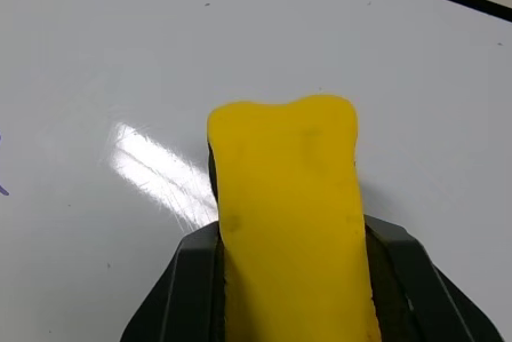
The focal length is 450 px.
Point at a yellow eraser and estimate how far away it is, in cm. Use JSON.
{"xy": [302, 329], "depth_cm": 8.0}
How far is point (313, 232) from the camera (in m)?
0.09
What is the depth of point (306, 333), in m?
0.08
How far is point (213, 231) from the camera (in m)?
0.09
